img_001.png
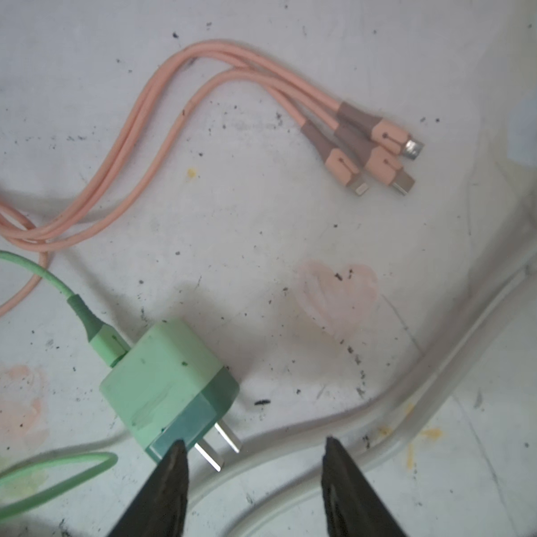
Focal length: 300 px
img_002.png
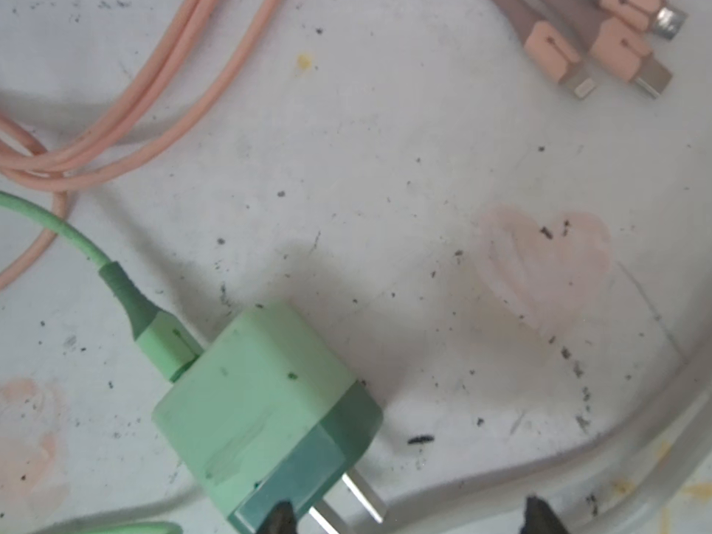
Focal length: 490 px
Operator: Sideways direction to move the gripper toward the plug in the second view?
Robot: right
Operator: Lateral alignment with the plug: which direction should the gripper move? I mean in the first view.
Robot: right
